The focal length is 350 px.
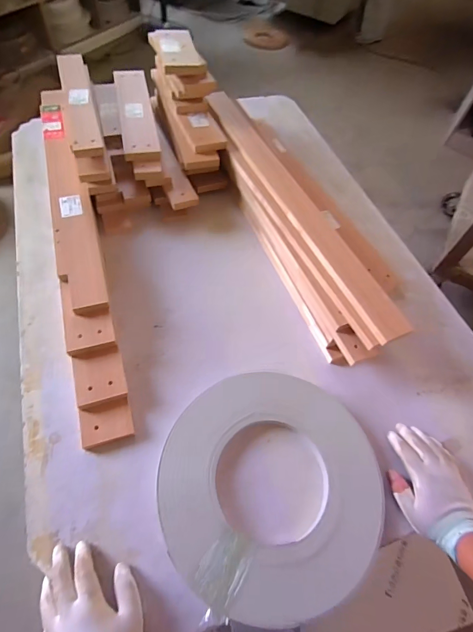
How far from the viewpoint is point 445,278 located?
1.551 m

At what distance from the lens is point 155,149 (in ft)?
2.557

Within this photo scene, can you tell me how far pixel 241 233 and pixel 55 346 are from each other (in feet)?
1.505

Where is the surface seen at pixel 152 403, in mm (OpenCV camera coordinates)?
(-142, 147, 590)

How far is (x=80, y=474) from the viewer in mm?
520

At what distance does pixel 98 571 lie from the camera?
456 millimetres

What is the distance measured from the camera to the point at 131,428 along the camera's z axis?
1.847ft

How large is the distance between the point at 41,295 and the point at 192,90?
1.846 ft

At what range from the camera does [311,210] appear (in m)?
0.693

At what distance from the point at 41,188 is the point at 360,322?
0.778 m

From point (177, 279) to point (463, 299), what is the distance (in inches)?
56.79

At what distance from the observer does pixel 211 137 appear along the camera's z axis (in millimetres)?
802

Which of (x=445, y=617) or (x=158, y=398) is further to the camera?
(x=445, y=617)

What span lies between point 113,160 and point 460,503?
2.991 feet

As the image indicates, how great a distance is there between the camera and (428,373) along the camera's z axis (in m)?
0.671

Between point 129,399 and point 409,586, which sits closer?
point 129,399

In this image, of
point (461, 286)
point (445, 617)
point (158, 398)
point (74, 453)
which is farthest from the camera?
point (461, 286)

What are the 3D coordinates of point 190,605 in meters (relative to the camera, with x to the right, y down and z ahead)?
(-0.061, 0.378, 0.456)

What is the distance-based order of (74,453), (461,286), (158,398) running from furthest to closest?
1. (461,286)
2. (158,398)
3. (74,453)

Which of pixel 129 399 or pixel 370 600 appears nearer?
pixel 129 399

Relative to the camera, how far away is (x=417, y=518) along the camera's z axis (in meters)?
0.507

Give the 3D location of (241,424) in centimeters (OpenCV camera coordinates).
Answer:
(0.9, 17.4, 56.1)

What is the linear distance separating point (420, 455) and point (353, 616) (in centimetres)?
42.4
